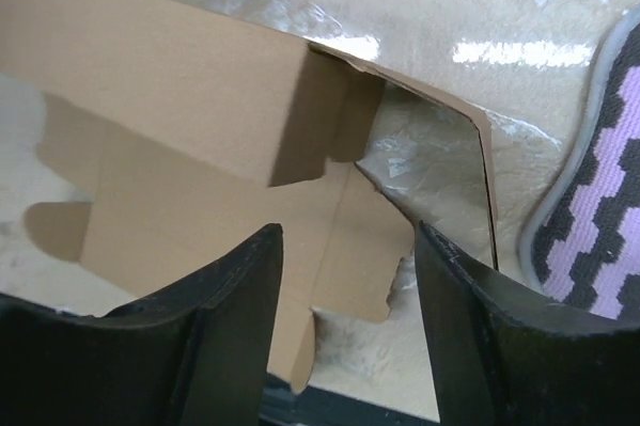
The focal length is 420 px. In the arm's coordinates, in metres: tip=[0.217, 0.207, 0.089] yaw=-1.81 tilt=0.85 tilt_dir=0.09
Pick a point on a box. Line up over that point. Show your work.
Box: at (186, 110)
Where the gripper would land: (399, 204)
Error right in the picture ≈ -0.051 m
Error up in the picture ≈ 0.043 m
Picture right, in the arm's axes = (cos(yaw), sin(yaw)) = (cos(-1.81), sin(-1.81)) = (-0.237, -0.972)
Picture up, in the arm's axes = (-sin(yaw), cos(yaw)) = (0.972, -0.237)
Move = error right × picture right + error up × picture up = -0.051 × (-0.237, -0.972) + 0.043 × (0.972, -0.237) = (0.054, 0.039) m
New position = tip + move = (0.217, 0.207) + (0.054, 0.039) = (0.271, 0.246) m
Length of the move = √(0.054² + 0.039²) = 0.067 m
Lined up before moving (within 0.02 m)? 0.067 ≥ 0.02, so no
